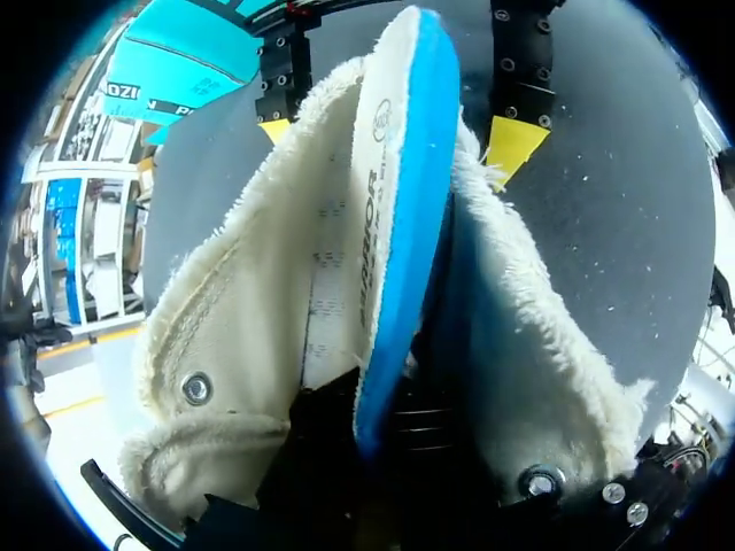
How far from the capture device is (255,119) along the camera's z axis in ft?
0.44

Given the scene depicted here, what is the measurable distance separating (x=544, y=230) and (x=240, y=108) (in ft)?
0.76

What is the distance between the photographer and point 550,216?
86 mm

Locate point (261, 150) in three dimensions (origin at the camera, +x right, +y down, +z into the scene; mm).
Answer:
(-77, -89, 135)

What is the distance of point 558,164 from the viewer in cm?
8.1

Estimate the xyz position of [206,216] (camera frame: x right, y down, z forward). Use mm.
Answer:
(-139, -54, 160)

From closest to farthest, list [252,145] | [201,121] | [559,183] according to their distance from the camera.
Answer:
[559,183]
[252,145]
[201,121]

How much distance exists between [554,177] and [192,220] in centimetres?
26.3

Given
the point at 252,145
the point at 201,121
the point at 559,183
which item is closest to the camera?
the point at 559,183

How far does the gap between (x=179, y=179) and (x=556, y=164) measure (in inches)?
12.26

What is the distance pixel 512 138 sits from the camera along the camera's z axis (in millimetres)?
80

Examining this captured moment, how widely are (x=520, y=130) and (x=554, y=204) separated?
3.7cm

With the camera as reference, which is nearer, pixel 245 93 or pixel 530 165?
pixel 530 165

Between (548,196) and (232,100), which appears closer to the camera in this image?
(548,196)

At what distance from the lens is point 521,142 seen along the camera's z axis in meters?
0.08

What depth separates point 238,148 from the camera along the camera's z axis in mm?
143

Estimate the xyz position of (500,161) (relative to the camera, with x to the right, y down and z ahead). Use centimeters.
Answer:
(5.6, -5.4, 8.8)

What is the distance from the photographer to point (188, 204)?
0.17 meters

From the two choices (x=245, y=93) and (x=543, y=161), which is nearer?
(x=543, y=161)

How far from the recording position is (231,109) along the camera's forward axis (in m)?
0.14

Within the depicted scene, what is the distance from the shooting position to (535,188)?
0.286 ft

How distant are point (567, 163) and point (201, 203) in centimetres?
25.6

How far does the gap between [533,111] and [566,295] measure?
84 mm
